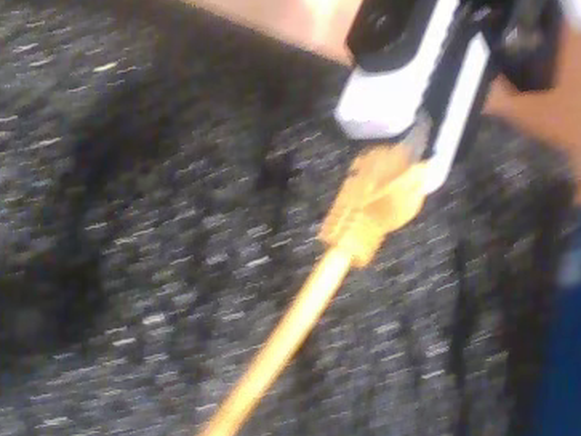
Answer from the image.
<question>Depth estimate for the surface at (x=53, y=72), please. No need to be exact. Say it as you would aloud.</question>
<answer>forty-nine centimetres</answer>
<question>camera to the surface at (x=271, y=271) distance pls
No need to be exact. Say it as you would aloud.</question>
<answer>fifty-two centimetres</answer>
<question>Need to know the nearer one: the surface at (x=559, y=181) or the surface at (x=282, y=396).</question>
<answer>the surface at (x=282, y=396)</answer>
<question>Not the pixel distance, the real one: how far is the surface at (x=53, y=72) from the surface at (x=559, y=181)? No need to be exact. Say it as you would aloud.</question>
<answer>thirty-one centimetres</answer>
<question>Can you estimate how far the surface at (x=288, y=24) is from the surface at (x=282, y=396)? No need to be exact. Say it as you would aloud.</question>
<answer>twenty-six centimetres</answer>
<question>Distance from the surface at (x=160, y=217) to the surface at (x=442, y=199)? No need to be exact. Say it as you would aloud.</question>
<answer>seventeen centimetres</answer>
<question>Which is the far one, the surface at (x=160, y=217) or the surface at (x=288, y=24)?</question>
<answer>the surface at (x=288, y=24)</answer>
